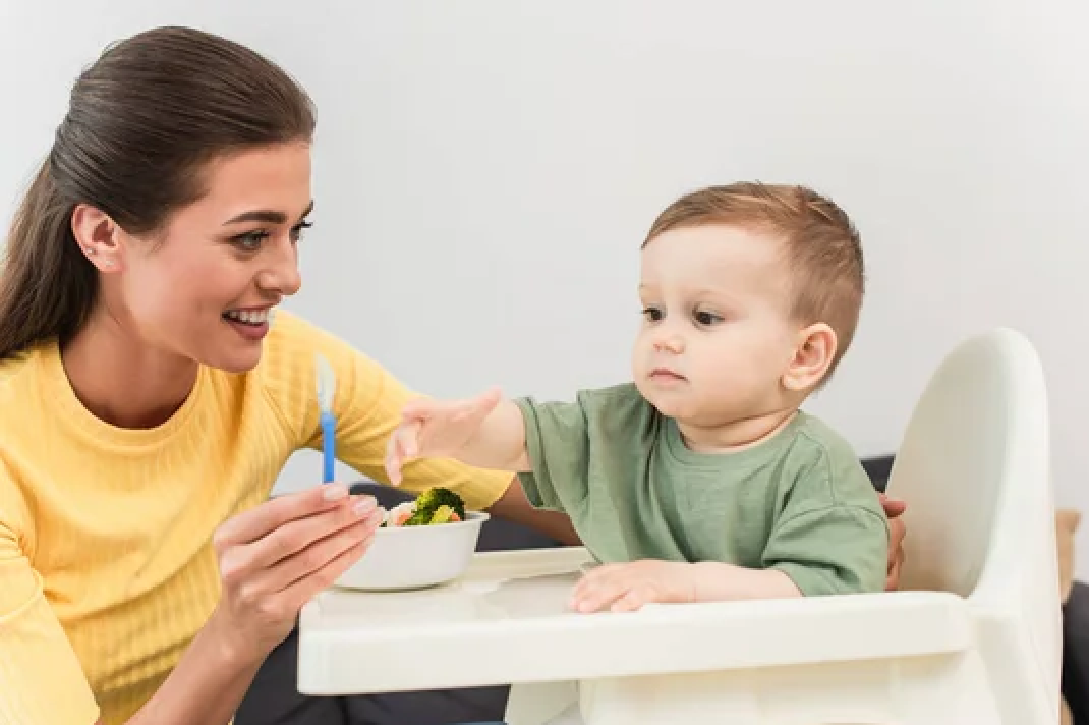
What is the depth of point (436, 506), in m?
1.122
